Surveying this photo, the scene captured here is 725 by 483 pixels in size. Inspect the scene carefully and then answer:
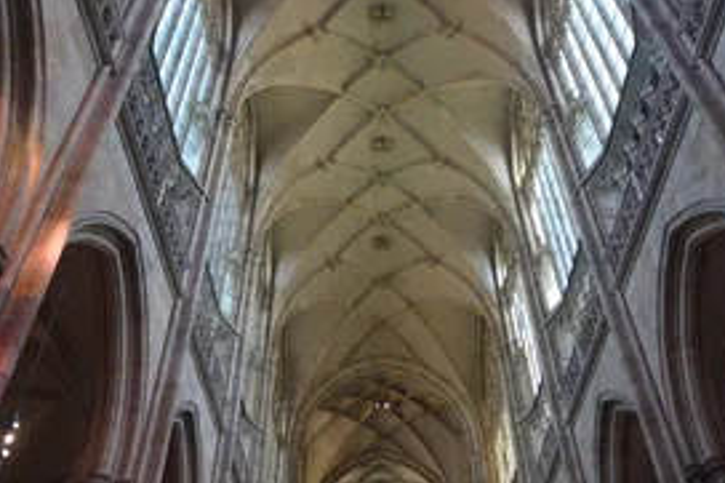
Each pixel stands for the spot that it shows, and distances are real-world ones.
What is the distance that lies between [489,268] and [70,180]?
16.1 metres

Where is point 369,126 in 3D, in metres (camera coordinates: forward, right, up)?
(20.06, 0.21, 2.90)

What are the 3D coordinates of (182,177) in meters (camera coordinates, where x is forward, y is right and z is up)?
(12.53, -2.86, 0.99)

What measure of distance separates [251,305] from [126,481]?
9.14m

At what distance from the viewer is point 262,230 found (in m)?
19.1

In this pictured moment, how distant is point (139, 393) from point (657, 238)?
7.33 meters

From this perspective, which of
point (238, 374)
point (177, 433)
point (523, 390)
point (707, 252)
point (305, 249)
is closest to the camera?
point (707, 252)

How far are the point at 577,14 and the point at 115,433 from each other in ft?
36.4

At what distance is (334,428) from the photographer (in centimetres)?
2801

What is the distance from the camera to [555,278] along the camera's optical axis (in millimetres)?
16515

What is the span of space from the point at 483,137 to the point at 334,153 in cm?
388

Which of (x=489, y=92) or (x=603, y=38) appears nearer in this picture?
(x=603, y=38)

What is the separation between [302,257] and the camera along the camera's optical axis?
22.2 meters

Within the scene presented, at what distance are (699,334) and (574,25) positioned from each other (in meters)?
7.16

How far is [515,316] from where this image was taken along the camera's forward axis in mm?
20199

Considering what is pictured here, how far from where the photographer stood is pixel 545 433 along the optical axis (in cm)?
1690

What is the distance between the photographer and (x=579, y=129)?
48.0ft

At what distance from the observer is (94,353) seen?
11546 mm

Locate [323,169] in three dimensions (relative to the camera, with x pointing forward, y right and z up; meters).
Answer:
(20.45, -0.98, 1.85)

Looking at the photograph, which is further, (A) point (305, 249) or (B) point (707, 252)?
(A) point (305, 249)

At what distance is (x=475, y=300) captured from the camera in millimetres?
22425

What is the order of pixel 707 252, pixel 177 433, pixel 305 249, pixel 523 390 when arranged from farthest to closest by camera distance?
pixel 305 249, pixel 523 390, pixel 177 433, pixel 707 252
